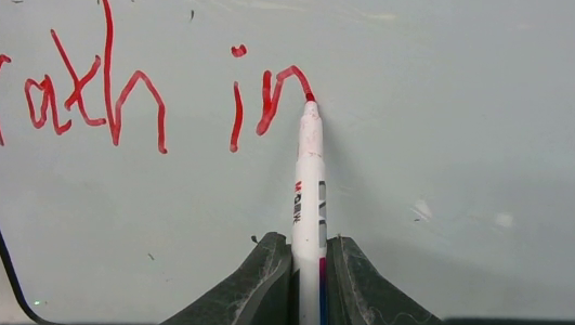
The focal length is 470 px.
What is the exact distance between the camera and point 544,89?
14.9 cm

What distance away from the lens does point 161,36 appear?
19.0cm

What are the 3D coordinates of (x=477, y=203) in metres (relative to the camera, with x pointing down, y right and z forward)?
(0.015, 0.071, 0.170)

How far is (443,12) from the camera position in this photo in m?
0.152

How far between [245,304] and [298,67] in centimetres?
10.9

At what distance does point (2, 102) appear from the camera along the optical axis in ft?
0.756

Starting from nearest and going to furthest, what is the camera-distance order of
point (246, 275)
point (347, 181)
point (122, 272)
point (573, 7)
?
point (246, 275) → point (573, 7) → point (347, 181) → point (122, 272)

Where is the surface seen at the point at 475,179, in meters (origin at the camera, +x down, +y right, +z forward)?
(0.006, 0.069, 0.167)

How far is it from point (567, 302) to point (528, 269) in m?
0.021

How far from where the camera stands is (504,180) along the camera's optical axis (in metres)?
0.164

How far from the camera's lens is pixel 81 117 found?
0.219 meters

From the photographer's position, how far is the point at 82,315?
0.874ft

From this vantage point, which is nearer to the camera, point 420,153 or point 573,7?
point 573,7

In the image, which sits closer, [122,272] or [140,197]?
[140,197]

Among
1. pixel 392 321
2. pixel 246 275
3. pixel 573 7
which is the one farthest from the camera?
pixel 573 7

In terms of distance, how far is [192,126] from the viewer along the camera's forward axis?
200 millimetres

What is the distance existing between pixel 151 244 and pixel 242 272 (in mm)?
141

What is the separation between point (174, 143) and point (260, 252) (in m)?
0.101

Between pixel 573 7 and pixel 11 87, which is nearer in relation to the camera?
pixel 573 7

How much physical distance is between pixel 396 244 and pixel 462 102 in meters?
0.064

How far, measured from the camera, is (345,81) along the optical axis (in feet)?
0.561

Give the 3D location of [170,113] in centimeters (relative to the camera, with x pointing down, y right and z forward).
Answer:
(-2.0, -4.8, 20.2)

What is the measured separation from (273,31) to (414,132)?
0.063 m
